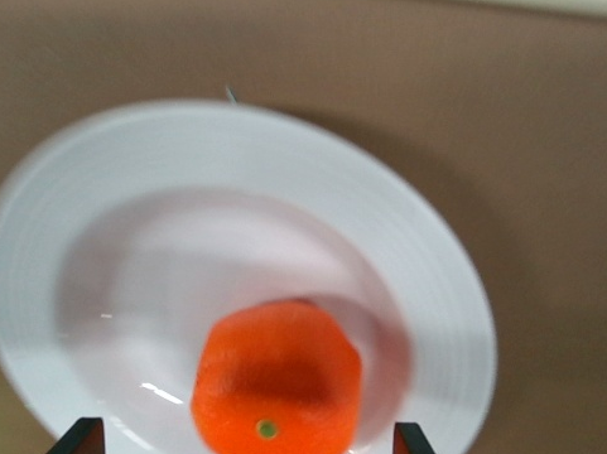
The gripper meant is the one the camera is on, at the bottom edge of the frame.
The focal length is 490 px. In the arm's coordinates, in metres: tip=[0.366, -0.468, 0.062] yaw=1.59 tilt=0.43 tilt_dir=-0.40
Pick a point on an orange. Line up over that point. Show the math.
Orange: pixel (274, 406)
Going straight down, the gripper lands at: (260, 411)
Offset right in the image ≈ 0.005 m
Offset up in the image ≈ 0.002 m
Image right, in the arm's axes = (cos(yaw), sin(yaw)) = (cos(1.59), sin(1.59)) = (-0.019, 1.000)
Image up, in the arm's axes = (-sin(yaw), cos(yaw)) = (-1.000, -0.019)
Move = offset right × image right + offset up × image up = 0.005 × (-0.019, 1.000) + 0.002 × (-1.000, -0.019) = (-0.002, 0.005) m
Target = tip + move = (0.366, -0.468) + (-0.002, 0.005) = (0.364, -0.463) m
Distance to move = √((-0.002)² + 0.005²) = 0.005 m
Lined up already (within 0.02 m)? 0.005 < 0.02, so yes
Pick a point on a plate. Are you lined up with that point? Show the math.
Plate: pixel (163, 217)
Going straight down, the gripper lands at: (260, 411)
Offset right in the image ≈ -0.046 m
Offset up in the image ≈ 0.059 m
Image right, in the arm's axes = (cos(yaw), sin(yaw)) = (cos(1.59), sin(1.59)) = (-0.019, 1.000)
Image up, in the arm's axes = (-sin(yaw), cos(yaw)) = (-1.000, -0.019)
Move = offset right × image right + offset up × image up = -0.046 × (-0.019, 1.000) + 0.059 × (-1.000, -0.019) = (-0.058, -0.047) m
Target = tip + move = (0.366, -0.468) + (-0.058, -0.047) = (0.308, -0.515) m
Distance to move = √((-0.058)² + (-0.047)²) = 0.075 m
Lined up (within 0.02 m)? 0.075 ≥ 0.02, so no
